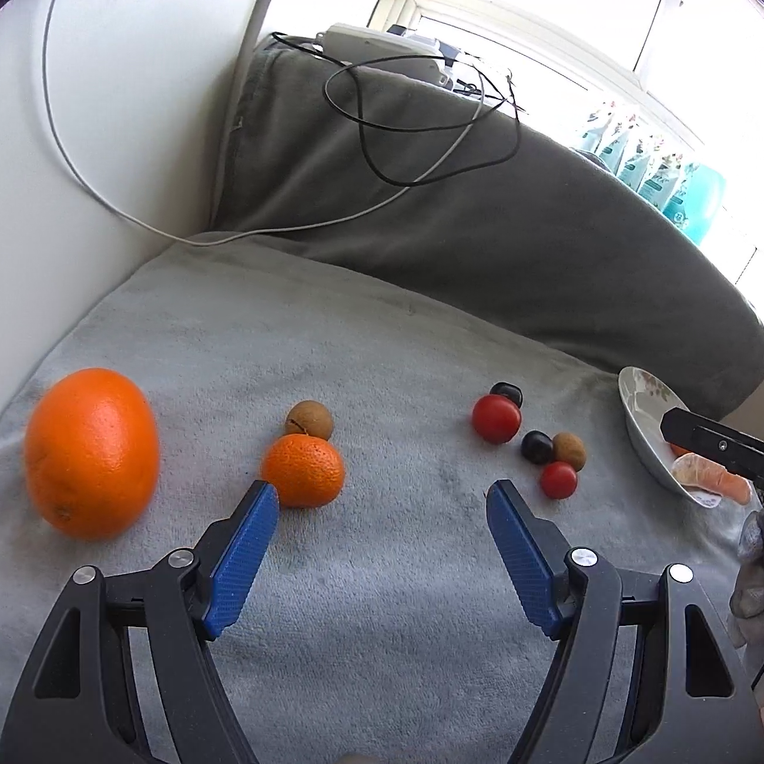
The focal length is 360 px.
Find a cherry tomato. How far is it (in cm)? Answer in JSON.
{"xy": [495, 417], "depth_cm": 21.9}
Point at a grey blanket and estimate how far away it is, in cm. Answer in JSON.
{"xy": [384, 635], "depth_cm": 12.7}
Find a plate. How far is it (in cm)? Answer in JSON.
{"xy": [649, 399], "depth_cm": 33.0}
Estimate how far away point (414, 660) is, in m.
0.122
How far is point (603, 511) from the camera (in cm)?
21.6
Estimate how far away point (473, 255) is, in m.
0.329
